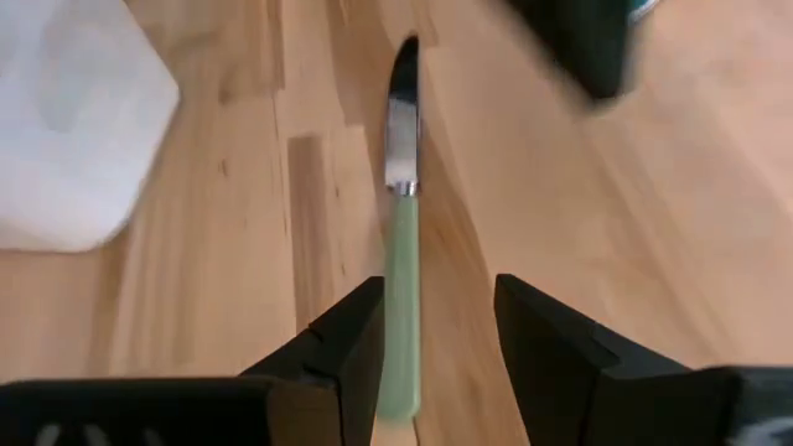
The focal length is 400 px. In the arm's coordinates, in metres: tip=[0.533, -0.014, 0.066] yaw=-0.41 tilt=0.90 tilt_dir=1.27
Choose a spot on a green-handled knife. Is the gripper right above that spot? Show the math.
Green-handled knife: pixel (400, 383)
Going straight down, the gripper lands at: (451, 349)
Error right in the image ~ -0.020 m
Error up in the image ~ -0.013 m
Image right, in the arm's axes = (cos(yaw), sin(yaw)) = (cos(-0.41), sin(-0.41)) = (0.917, -0.399)
Image up, in the arm's axes = (-sin(yaw), cos(yaw)) = (0.399, 0.917)
Move = error right * image right + error up * image up = -0.020 * (0.917, -0.399) + (-0.013) * (0.399, 0.917) = (-0.024, -0.004) m
Target = tip + move = (0.533, -0.014) + (-0.024, -0.004) = (0.509, -0.018) m
Distance to move = sqrt((-0.024)**2 + (-0.004)**2) = 0.024 m
Lined up (within 0.02 m)? 0.024 >= 0.02, so no
